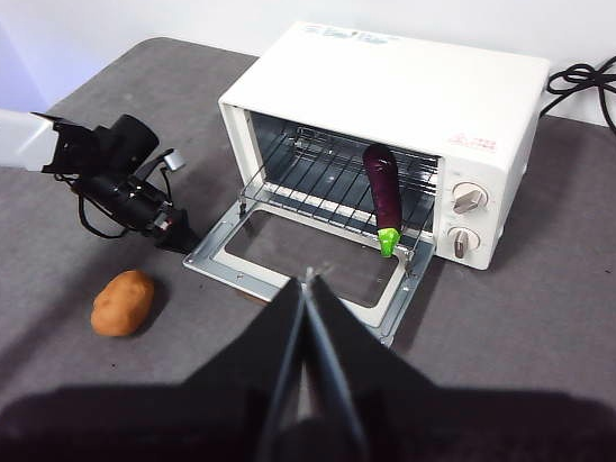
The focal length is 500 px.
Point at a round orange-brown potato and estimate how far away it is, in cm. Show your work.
Position in the image: (121, 307)
Edge pixels: (104, 289), (141, 322)
Size in pixels = sqrt((141 - 104)^2 + (322 - 289)^2) = 50 px
True size ≈ 6.2 cm
Depth = focal length * true size / size in pixels = 500 * 6.2 / 50 = 62.0 cm
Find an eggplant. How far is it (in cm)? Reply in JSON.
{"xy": [379, 161], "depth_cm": 63.4}
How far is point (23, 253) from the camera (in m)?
0.77
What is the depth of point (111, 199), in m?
0.62
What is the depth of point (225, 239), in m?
0.70
